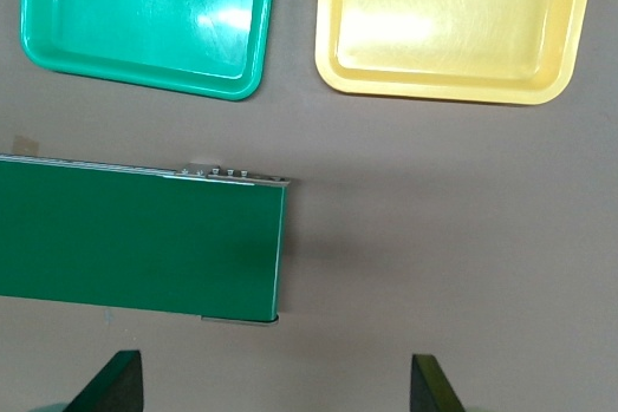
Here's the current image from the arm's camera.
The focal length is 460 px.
1. How far must I translate sideways so my jaws align with the yellow tray at pixel (x=456, y=2)? Reply in plain English.
About 0.166 m right.
2. How far must I translate sideways so my jaws align with the long dark-green conveyor belt at pixel (x=109, y=234)? Reply in plain English.
About 0.195 m left.
3. How far ahead of your fingertips is the long dark-green conveyor belt at pixel (x=109, y=234), counting only the way the gripper faces? Reply in plain English.
Roughly 0.309 m.
4. What's the approach distance from the fingertips to the yellow tray at pixel (x=456, y=2)? Reply in plain English.
0.338 m.
